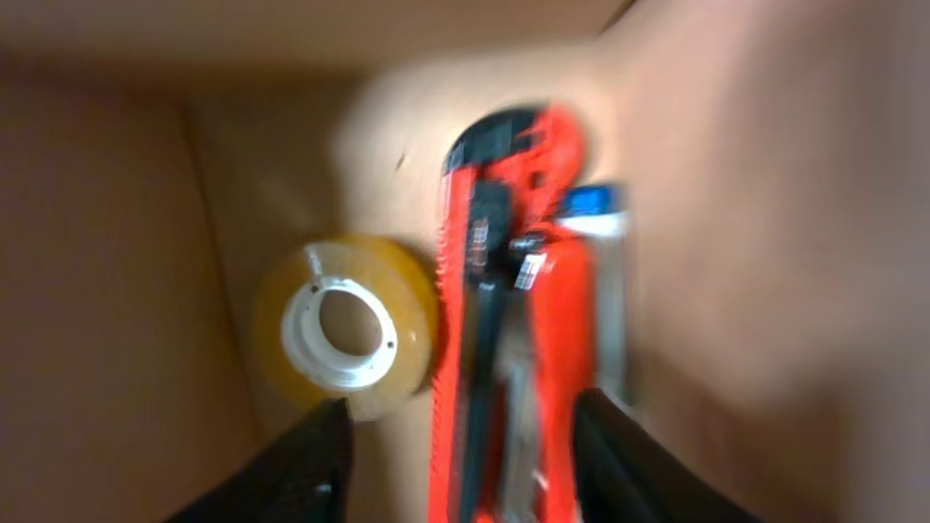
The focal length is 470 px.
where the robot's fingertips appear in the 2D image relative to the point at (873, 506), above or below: above
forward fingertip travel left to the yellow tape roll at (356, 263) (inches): 2.4
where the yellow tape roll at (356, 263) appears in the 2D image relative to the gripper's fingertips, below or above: above
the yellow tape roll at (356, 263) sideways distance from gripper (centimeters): 3.3 left
